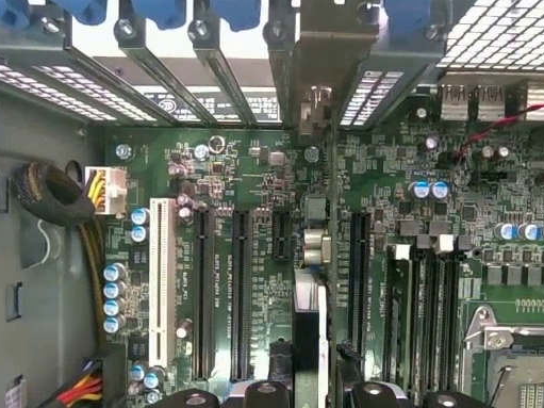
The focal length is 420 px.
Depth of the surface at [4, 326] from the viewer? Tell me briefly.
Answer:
Close to 164 millimeters.
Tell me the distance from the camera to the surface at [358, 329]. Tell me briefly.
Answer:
Somewhere near 215 millimeters.
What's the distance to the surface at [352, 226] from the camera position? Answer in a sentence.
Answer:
I'd say 216 millimeters.
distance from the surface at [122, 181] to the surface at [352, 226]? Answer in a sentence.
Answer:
It comes to 121 millimeters.
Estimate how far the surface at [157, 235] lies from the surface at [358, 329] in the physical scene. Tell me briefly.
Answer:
~115 millimeters
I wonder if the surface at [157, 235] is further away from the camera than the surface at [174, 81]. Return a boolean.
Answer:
true
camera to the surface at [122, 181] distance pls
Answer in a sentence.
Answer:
It's about 221 millimeters away.
